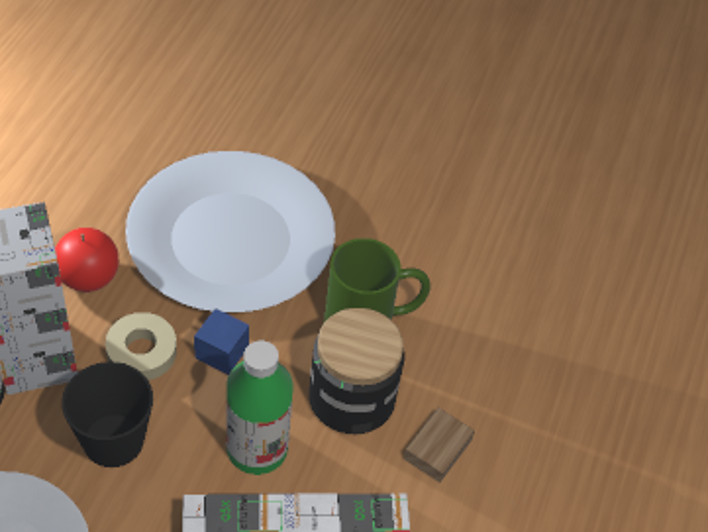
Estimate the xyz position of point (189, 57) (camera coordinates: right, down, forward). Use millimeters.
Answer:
(-206, -260, 1506)

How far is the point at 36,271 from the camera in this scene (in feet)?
3.464

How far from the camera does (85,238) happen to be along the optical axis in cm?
123.8

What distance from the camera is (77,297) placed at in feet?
4.162

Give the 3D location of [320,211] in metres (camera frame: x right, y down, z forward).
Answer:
(-0.037, -0.061, 1.346)

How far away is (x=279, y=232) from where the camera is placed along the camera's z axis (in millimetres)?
1341

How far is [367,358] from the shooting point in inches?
44.44

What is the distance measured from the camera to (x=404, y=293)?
4.294 feet

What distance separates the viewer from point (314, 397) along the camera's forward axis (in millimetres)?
1181

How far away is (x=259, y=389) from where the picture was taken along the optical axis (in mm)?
1061

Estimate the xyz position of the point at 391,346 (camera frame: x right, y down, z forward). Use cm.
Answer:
(3.5, 7.6, 113.9)

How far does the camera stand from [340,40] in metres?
1.548
